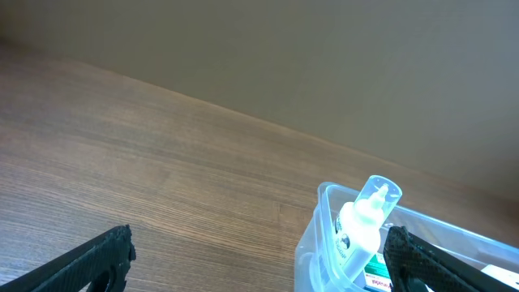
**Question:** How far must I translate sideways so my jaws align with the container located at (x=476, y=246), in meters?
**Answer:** Right: 0.252 m

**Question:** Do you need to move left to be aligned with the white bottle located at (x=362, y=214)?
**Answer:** No

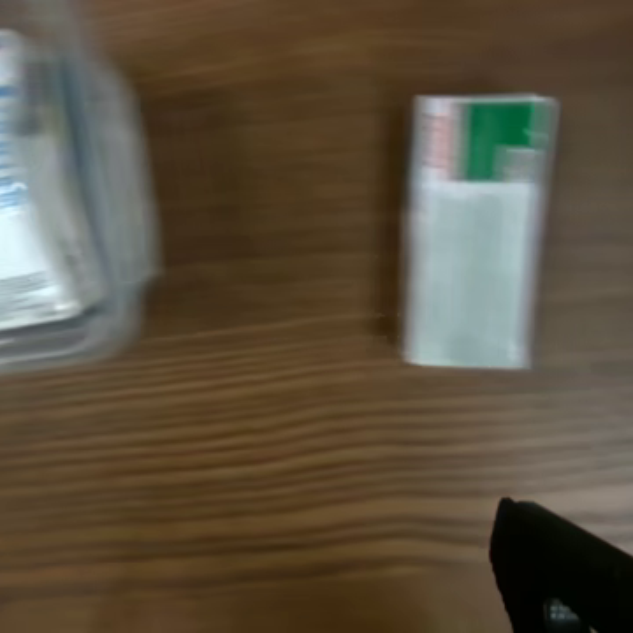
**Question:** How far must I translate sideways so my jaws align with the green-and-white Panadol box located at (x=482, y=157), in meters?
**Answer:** Right: 0.101 m

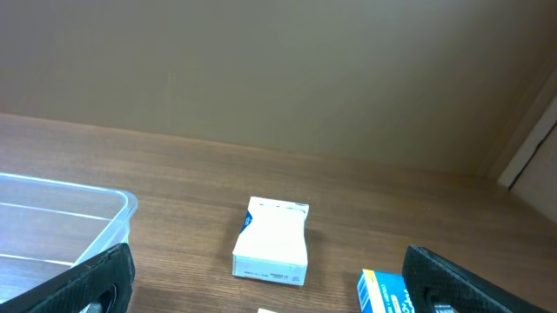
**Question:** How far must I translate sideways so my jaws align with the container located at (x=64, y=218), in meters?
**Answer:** Left: 0.201 m

